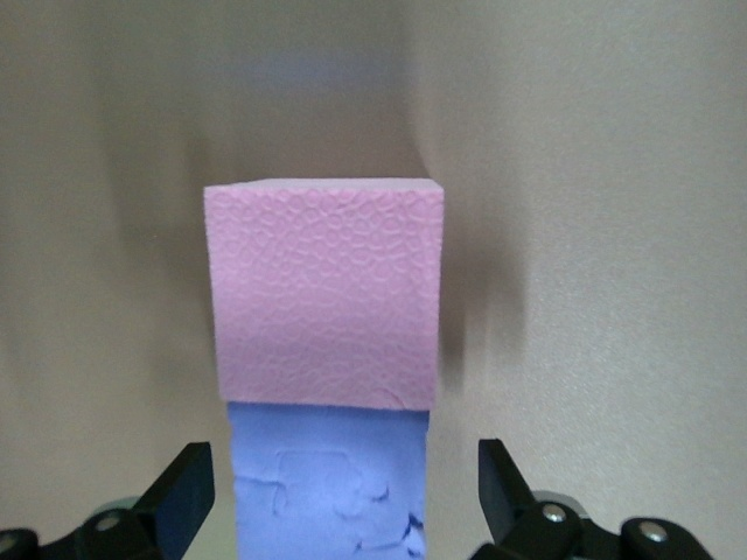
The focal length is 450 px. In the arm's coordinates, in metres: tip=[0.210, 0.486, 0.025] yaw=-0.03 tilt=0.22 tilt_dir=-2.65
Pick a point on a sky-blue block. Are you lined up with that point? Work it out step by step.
Sky-blue block: at (330, 478)
Going straight down, the gripper lands at: (346, 446)
Error right in the picture: about 0.003 m
Error up in the picture: about 0.008 m, ignoring height (the point only appears below the landing spot because of the viewpoint)
Picture right, in the arm's axes = (cos(yaw), sin(yaw)) = (cos(-0.03), sin(-0.03)) = (1.000, -0.030)
Picture up, in the arm's axes = (-sin(yaw), cos(yaw)) = (0.030, 1.000)
Move = error right * picture right + error up * picture up = 0.003 * (1.000, -0.030) + 0.008 * (0.030, 1.000) = (0.003, 0.008) m
Target = tip + move = (0.210, 0.486) + (0.003, 0.008) = (0.213, 0.494) m
Distance to move = sqrt(0.003^2 + 0.008^2) = 0.009 m
Lined up (within 0.02 m)? 0.009 < 0.02, so yes
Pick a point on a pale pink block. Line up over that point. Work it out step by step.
Pale pink block: at (325, 265)
Going straight down, the gripper lands at: (346, 446)
Error right in the picture: about 0.004 m
Error up in the picture: about 0.072 m
Picture right, in the arm's axes = (cos(yaw), sin(yaw)) = (cos(-0.03), sin(-0.03)) = (1.000, -0.030)
Picture up, in the arm's axes = (-sin(yaw), cos(yaw)) = (0.030, 1.000)
Move = error right * picture right + error up * picture up = 0.004 * (1.000, -0.030) + 0.072 * (0.030, 1.000) = (0.006, 0.072) m
Target = tip + move = (0.210, 0.486) + (0.006, 0.072) = (0.216, 0.558) m
Distance to move = sqrt(0.006^2 + 0.072^2) = 0.072 m
Lined up already (within 0.02 m)? 0.072 >= 0.02, so no
